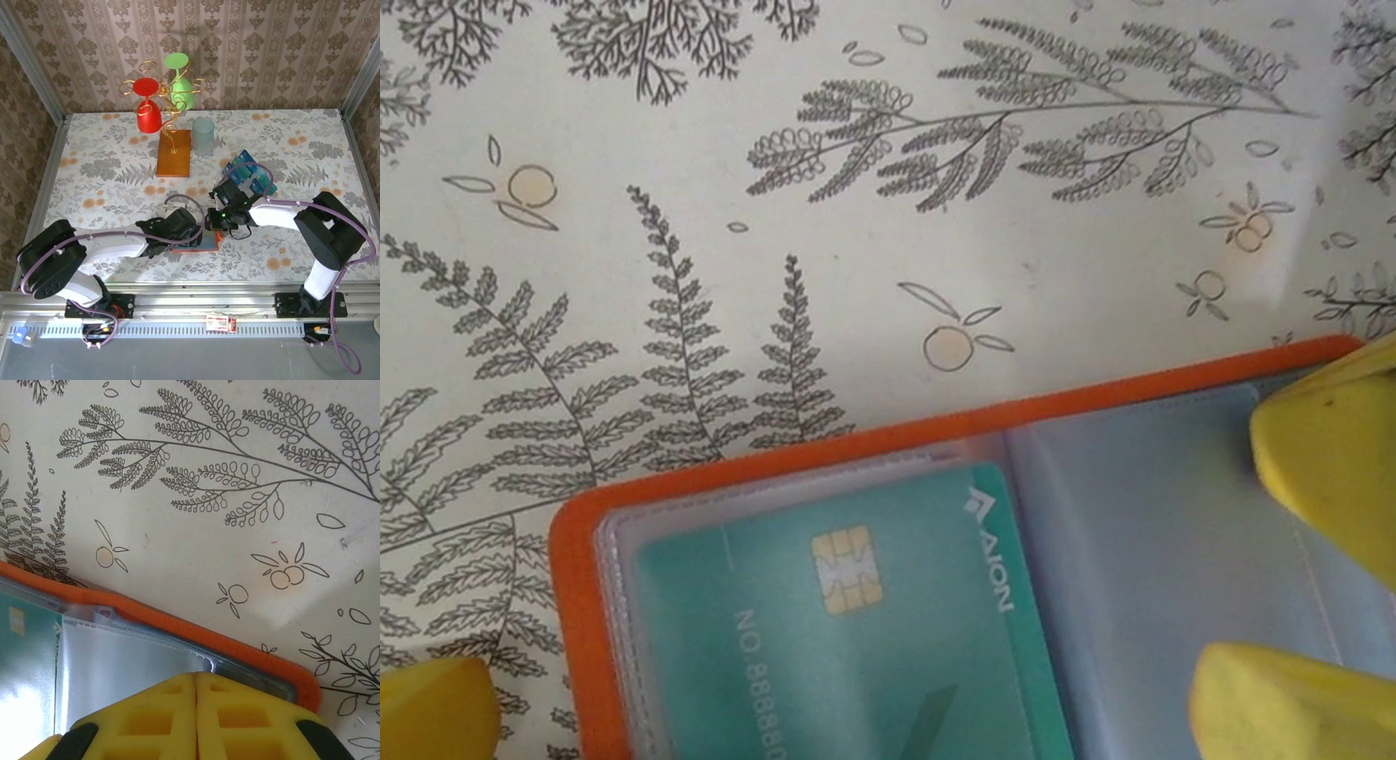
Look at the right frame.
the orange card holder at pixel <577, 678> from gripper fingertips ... 3.7 centimetres
